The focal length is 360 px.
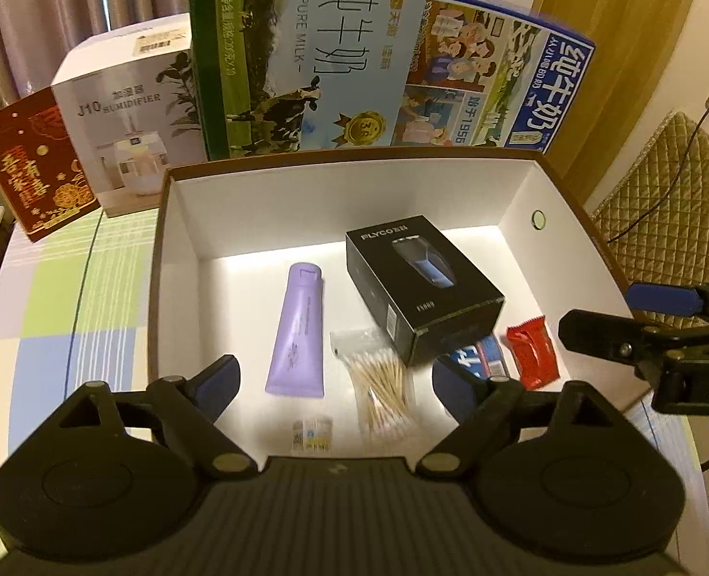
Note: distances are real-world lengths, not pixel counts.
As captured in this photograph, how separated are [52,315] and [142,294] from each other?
109 millimetres

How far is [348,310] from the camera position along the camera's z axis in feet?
1.043

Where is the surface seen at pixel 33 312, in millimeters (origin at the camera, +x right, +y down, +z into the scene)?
(-331, 30, 258)

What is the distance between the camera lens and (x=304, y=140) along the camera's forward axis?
13.49 inches

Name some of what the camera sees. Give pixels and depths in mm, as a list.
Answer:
- purple tube (297, 329): 280 mm
- white storage box (514, 200): 361 mm
- black shaver box (423, 291): 252 mm
- checked tablecloth (59, 281): 283 mm

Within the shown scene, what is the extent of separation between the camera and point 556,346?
325mm

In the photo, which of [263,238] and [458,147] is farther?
[263,238]

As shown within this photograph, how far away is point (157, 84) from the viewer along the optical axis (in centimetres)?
23.2

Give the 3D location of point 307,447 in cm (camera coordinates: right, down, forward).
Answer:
(-3.5, 12.2, 25.0)

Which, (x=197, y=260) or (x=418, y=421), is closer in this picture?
(x=418, y=421)

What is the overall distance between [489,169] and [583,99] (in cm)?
47.9

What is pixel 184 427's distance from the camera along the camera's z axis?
0.071 m

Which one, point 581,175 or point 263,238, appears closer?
point 263,238

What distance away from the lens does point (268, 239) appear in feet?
1.058

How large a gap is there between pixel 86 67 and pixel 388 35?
271mm

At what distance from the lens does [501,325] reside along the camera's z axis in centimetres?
33.3

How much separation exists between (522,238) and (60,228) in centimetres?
53.8

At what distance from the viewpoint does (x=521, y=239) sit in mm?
363
